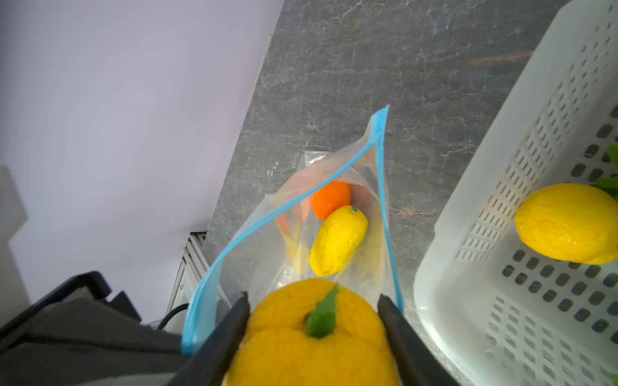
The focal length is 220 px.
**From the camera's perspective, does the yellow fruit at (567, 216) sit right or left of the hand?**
Right.

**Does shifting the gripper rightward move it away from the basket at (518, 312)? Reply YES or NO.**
NO.

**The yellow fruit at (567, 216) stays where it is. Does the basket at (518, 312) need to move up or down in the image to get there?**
Up.

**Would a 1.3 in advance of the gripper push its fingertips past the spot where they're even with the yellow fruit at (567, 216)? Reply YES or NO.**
NO.

